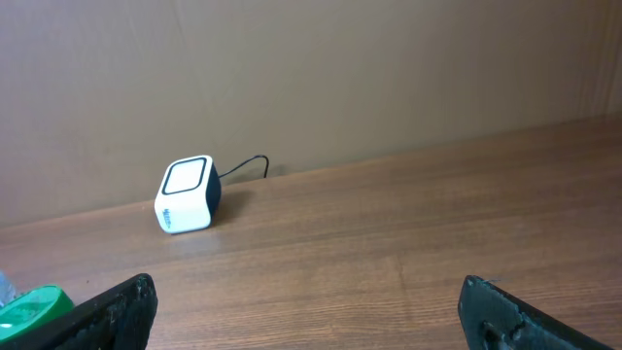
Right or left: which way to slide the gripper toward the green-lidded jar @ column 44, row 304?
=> left
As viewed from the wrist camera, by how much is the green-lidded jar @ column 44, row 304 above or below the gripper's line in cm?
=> down by 16.0 centimetres
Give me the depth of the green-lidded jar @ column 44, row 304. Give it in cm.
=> ~29.1 centimetres
